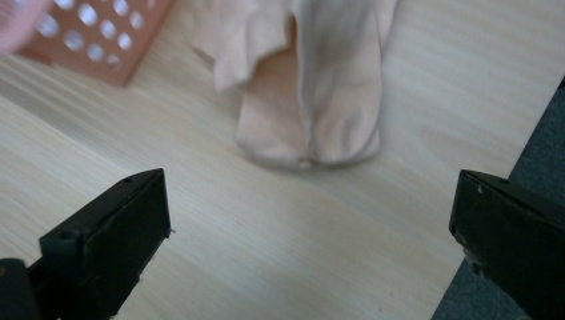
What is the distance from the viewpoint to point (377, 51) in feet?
0.60

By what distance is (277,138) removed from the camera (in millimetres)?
187

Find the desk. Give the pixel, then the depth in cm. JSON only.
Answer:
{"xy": [267, 254], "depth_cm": 18.5}

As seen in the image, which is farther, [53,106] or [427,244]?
[53,106]

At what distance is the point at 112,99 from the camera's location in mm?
202

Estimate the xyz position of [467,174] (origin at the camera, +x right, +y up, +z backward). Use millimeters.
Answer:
(51, -4, -80)

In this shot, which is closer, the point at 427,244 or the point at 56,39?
the point at 56,39

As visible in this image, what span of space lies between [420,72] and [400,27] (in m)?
0.03

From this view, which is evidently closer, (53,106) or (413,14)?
(413,14)

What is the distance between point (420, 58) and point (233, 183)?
142 mm

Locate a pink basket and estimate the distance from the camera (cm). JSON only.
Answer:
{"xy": [100, 36], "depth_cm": 16.0}

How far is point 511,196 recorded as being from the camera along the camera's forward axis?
6.7 centimetres

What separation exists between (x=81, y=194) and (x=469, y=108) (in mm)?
262

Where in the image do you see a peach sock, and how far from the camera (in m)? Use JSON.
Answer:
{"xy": [313, 86], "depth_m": 0.172}

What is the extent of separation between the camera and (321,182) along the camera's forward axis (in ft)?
0.60

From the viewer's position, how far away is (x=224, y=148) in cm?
19.1

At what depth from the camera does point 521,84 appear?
0.17m

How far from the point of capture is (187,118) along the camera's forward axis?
0.20 m

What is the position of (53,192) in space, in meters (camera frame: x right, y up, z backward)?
(-0.163, -0.023, -0.205)

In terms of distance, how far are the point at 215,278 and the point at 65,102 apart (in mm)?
164
